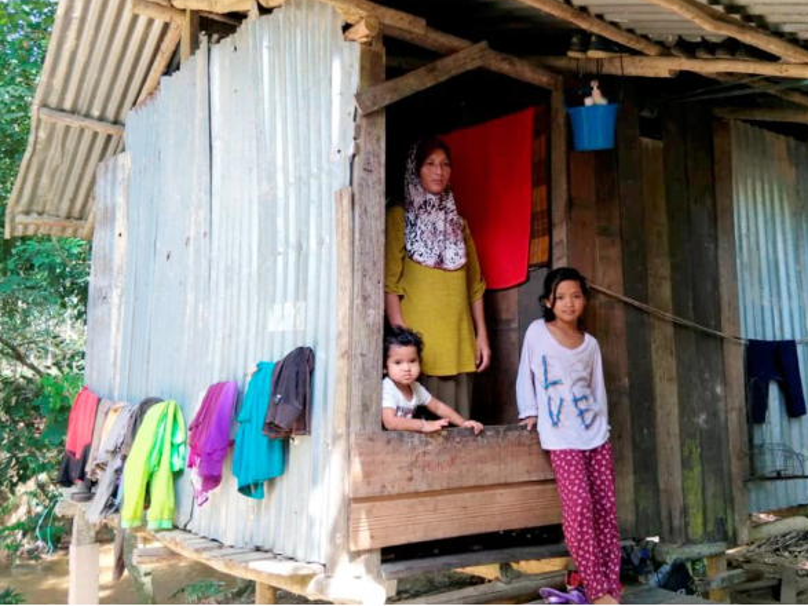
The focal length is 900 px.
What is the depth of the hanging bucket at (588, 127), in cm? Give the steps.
Endpoints: (566, 113), (617, 113)
Physical span ≈ 29.8 cm
Span in the image = 617 - 566 = 51 px
Distance = focal length * physical span / span in the image = 900 * 29.8 / 51 = 525.9 cm
